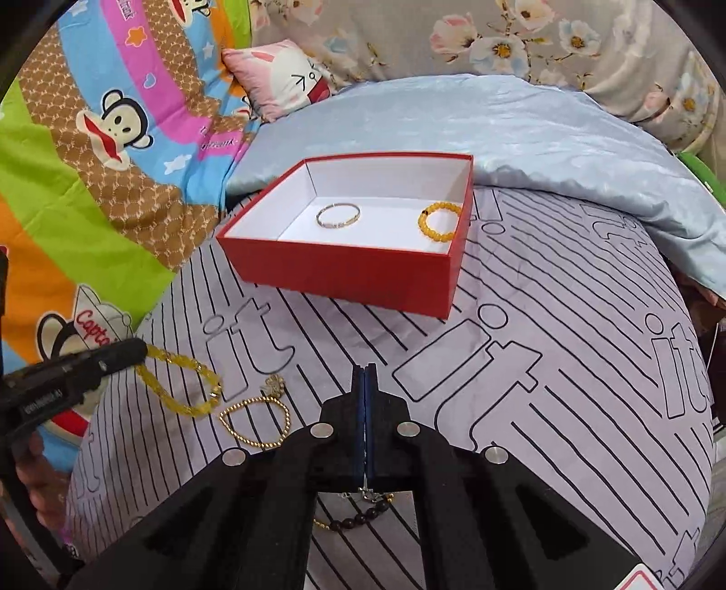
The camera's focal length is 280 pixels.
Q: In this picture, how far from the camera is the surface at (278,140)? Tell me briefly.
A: The surface at (278,140) is at a depth of 540 mm.
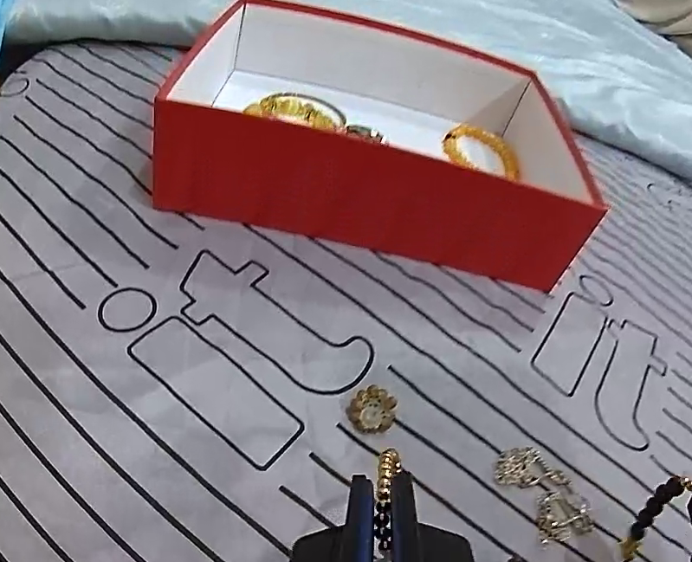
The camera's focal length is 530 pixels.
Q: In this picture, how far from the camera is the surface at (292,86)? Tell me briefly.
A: The surface at (292,86) is at a depth of 387 mm.
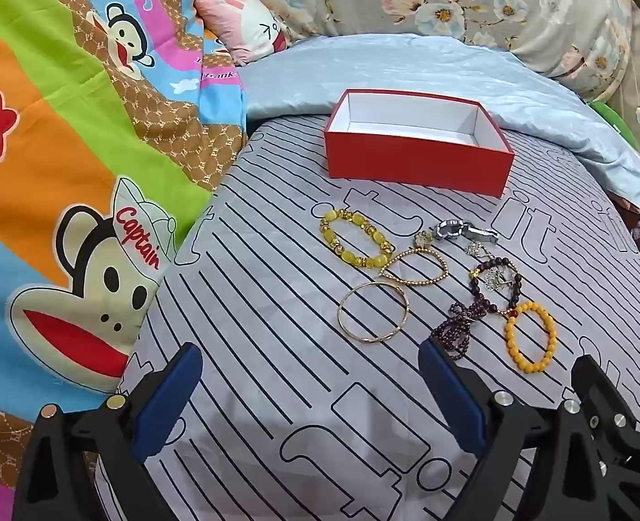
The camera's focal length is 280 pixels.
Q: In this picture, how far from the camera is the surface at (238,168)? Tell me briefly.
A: The surface at (238,168) is at a depth of 382 mm.
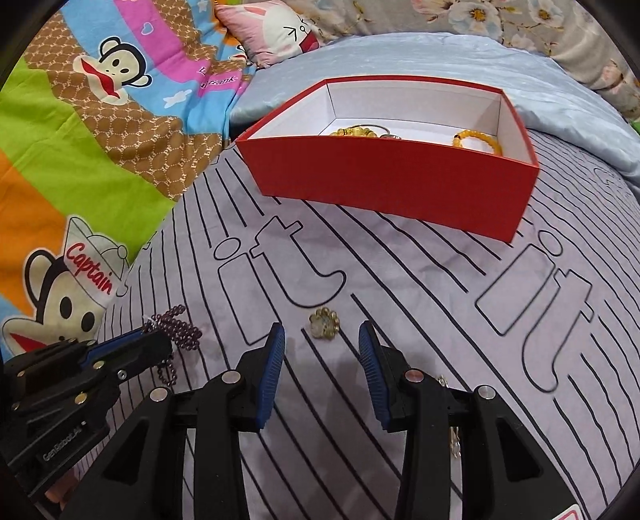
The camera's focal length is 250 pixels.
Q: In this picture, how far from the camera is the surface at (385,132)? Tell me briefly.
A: The surface at (385,132) is at a depth of 252 mm.
